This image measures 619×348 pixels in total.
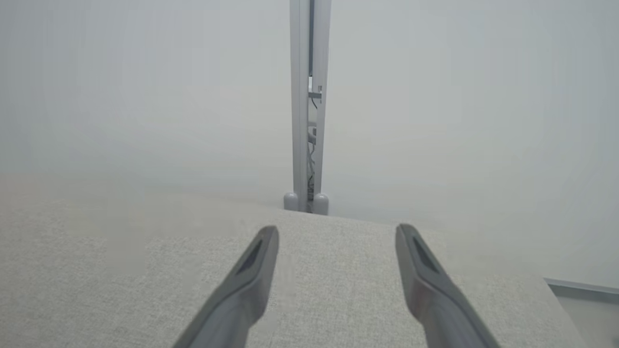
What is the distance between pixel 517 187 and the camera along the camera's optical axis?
0.62 meters

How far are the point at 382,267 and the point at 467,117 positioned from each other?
1.397 feet

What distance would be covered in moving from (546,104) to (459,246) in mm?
390

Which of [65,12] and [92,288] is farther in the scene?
[65,12]

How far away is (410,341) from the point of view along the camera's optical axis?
0.24 m

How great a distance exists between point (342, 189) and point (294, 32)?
1.160 ft

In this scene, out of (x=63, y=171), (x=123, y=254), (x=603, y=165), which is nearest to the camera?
(x=123, y=254)

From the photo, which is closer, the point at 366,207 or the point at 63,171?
the point at 366,207

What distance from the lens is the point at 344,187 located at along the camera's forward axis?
2.384ft

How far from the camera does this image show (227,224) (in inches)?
15.77

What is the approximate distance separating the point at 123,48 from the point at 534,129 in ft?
2.90

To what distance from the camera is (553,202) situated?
618mm

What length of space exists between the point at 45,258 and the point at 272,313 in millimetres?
265

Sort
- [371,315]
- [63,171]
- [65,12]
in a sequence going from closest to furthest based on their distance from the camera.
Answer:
[371,315]
[65,12]
[63,171]

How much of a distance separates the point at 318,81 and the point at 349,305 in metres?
0.49

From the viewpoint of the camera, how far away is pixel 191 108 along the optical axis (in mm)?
709

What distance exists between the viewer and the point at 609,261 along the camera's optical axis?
63.9 cm

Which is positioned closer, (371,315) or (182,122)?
(371,315)

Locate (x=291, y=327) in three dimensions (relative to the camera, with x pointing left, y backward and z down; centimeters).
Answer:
(1.7, -24.9, 13.7)

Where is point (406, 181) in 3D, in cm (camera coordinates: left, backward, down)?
(-23.1, -68.2, 1.9)

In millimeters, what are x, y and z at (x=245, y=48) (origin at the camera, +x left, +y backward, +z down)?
(128, -631, -252)

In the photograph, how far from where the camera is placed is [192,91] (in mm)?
690

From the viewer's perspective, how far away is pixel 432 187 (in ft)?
2.21
